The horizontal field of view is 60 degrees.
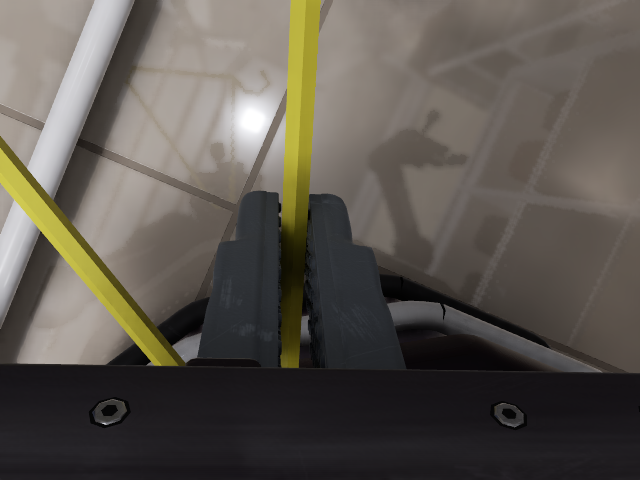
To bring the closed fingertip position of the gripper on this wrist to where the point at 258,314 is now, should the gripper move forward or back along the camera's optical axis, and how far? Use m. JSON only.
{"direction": "back", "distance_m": 0.057}

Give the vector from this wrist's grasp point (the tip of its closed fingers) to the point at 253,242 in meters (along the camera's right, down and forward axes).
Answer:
(-0.007, 0.006, -0.033)

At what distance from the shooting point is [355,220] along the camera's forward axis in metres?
0.490

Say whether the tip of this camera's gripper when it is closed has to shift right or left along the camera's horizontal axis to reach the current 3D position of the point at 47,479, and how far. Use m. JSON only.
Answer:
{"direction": "left", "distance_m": 0.021}

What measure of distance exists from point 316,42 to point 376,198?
0.361 m

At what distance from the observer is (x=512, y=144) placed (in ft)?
1.657

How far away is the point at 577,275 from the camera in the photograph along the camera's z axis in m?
0.537

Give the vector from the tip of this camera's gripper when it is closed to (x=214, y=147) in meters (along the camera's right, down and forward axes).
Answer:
(-0.079, -0.071, 0.296)

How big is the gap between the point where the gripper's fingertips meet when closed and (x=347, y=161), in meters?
0.325

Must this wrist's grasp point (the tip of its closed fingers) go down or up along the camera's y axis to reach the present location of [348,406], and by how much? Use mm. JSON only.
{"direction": "down", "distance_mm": 26}

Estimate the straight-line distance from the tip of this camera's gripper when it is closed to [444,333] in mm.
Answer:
193

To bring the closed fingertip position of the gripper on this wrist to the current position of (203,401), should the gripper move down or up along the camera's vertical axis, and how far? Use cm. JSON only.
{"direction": "down", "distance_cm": 2.5}

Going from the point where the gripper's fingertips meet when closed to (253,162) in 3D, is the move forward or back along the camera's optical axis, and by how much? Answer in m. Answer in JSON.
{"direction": "forward", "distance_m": 0.303}

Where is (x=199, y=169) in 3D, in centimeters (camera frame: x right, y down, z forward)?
(-9.9, -5.8, 46.0)

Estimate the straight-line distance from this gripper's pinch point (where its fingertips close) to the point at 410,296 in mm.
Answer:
253

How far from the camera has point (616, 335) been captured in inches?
21.86

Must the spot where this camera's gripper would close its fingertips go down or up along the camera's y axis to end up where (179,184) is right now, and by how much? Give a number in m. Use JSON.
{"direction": "up", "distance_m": 0.041}

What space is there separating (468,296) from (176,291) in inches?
10.40

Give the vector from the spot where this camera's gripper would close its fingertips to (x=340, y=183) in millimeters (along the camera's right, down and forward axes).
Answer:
(26, -44, 319)
